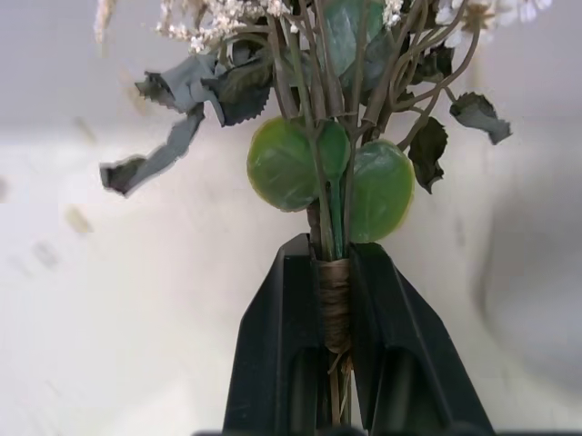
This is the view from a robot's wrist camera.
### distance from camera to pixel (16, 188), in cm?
That's 19.7 cm.

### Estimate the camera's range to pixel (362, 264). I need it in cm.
The camera is 8.1 cm from pixel (362, 264).

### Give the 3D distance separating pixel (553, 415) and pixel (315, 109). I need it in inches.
About 6.3 in, straight-line.

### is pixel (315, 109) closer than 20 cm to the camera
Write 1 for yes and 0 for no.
1

